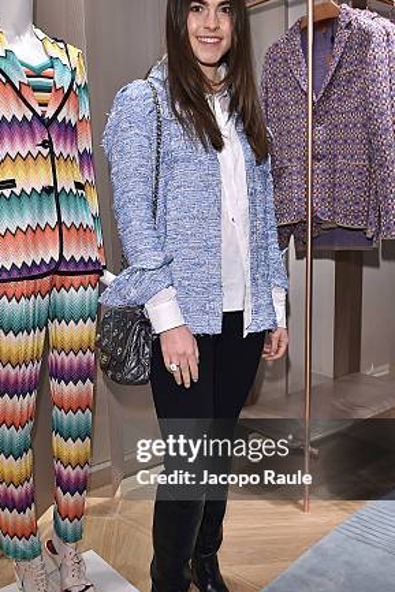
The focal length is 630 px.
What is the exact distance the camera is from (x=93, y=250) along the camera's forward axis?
1.65 m

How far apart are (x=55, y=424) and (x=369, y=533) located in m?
1.15

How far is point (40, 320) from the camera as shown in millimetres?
1586

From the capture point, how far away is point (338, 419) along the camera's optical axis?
8.82ft

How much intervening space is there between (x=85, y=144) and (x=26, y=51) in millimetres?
265

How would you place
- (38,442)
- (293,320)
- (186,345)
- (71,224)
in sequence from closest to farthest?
(186,345), (71,224), (38,442), (293,320)

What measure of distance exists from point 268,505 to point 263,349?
1.03 m

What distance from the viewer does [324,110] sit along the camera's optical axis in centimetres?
233

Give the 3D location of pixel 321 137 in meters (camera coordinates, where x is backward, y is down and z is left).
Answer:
(-2.31, -0.57, -0.45)

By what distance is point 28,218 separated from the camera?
1527mm

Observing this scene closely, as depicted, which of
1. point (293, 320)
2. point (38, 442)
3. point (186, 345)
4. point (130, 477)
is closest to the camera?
point (186, 345)

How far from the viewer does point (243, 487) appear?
8.27ft

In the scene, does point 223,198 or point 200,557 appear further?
point 200,557

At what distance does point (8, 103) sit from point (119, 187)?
0.45 meters

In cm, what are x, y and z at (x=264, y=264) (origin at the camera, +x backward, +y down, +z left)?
(-147, -7, -15)

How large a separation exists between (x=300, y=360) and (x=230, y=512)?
101cm

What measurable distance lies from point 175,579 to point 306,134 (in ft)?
4.75

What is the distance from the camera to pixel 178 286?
1.32 metres

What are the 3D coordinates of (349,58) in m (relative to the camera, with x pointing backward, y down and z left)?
(-2.28, -0.84, -0.54)

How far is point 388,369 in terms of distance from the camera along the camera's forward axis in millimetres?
3754

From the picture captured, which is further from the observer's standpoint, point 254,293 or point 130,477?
point 130,477

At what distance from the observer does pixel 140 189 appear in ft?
4.13

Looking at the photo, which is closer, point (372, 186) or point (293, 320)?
point (372, 186)
